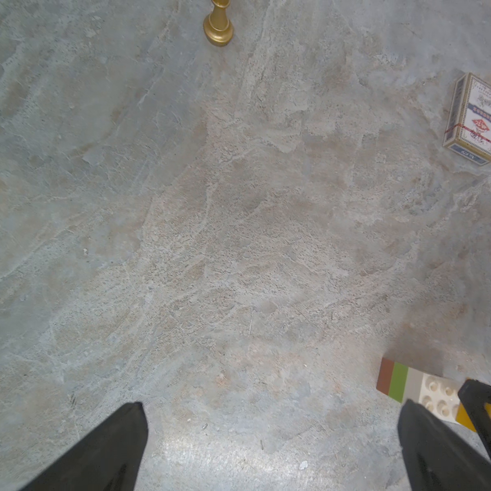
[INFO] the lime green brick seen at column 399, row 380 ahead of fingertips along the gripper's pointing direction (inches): 4.5
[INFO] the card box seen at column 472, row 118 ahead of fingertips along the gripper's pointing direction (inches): 11.3
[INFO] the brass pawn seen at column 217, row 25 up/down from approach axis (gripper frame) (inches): 6.1 up
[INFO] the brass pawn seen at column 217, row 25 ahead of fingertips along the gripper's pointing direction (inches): 10.4
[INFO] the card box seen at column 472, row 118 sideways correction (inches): 9.1 to the right
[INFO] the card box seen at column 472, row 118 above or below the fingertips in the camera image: above
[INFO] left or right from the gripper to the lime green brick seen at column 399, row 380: right
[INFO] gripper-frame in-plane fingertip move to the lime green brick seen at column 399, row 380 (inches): 4.6 to the right / 4.7 down
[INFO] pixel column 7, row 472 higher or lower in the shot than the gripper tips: lower
